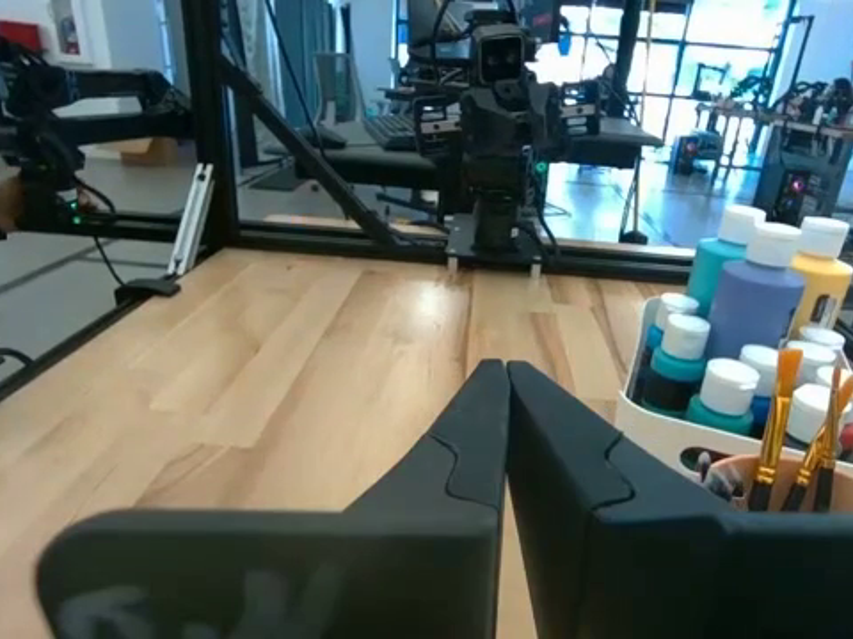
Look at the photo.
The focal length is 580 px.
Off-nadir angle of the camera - 64 deg
